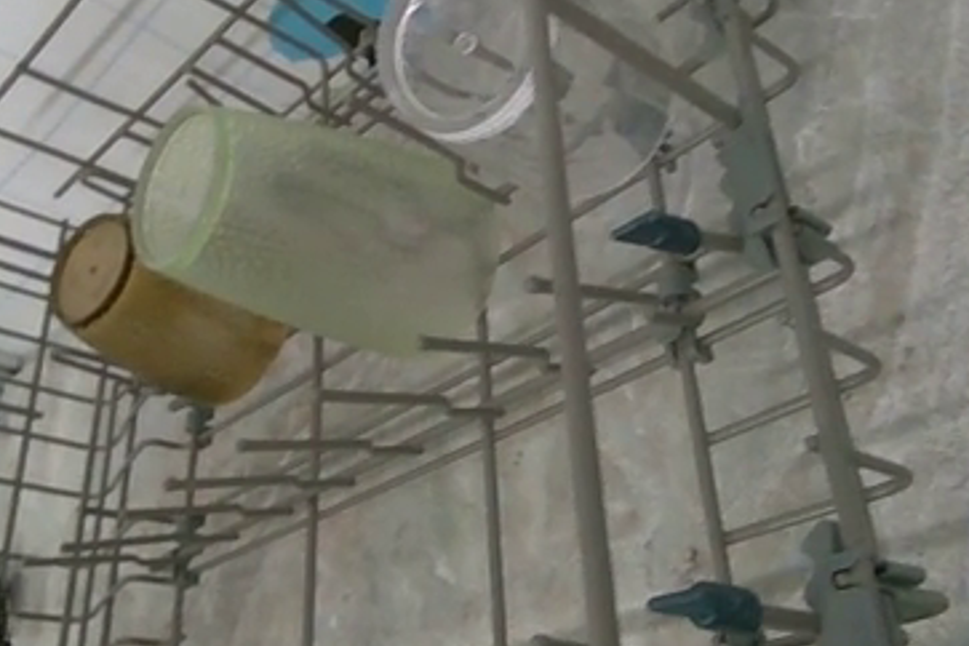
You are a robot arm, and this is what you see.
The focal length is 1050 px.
Does the amber cup at pixel (164, 310) lie left or right of the jaws? Not visible? Then just say none.
left

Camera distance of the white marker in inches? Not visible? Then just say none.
none

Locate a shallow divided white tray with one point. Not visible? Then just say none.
none

Where in the image do you see a pale green cup, and how far from the camera (in inches)? Not visible? Then just say none.
(316, 236), 13.8 in

